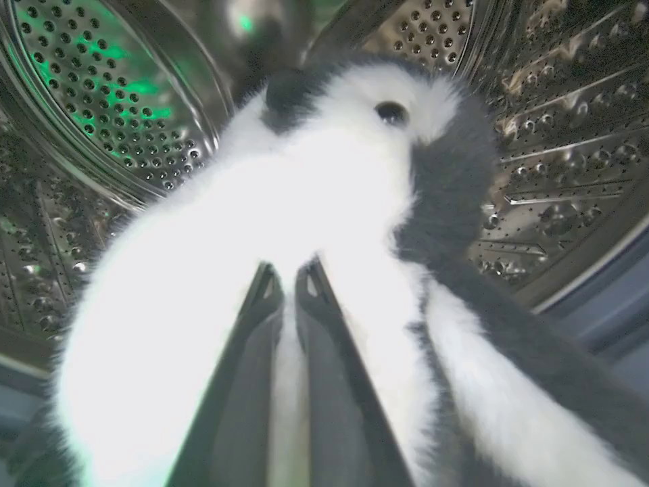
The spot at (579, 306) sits 14.7 centimetres from the camera.
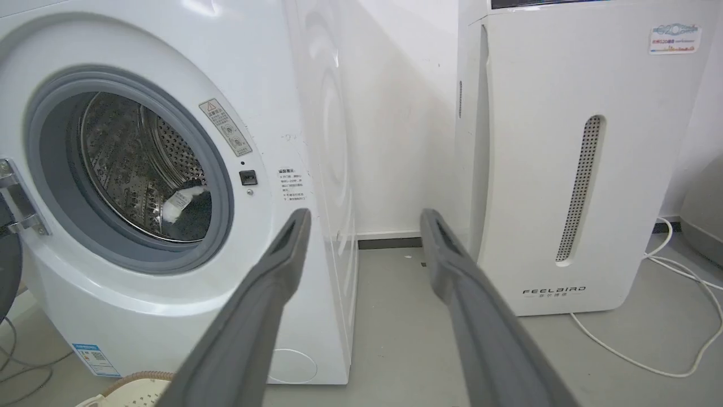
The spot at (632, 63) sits 42.5 centimetres from the camera.
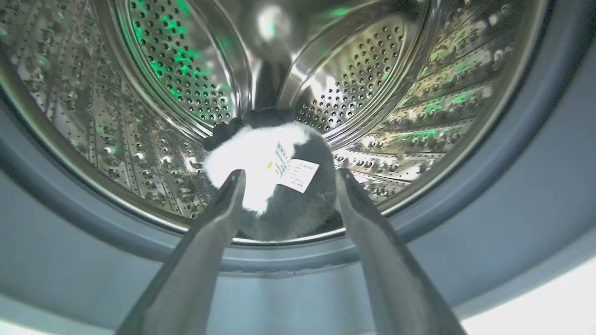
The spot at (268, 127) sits 20.1 centimetres from the camera.
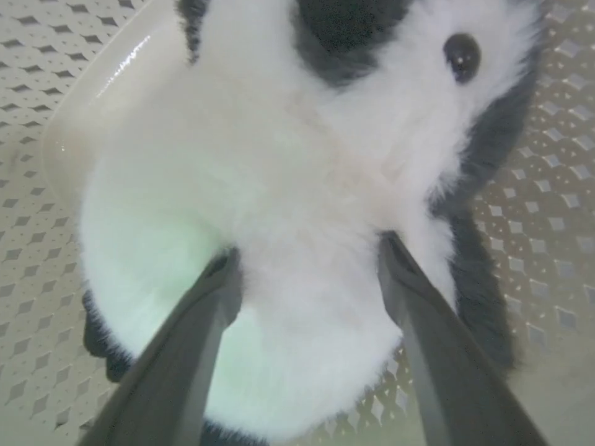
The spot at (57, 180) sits 20.0 centimetres from the camera.
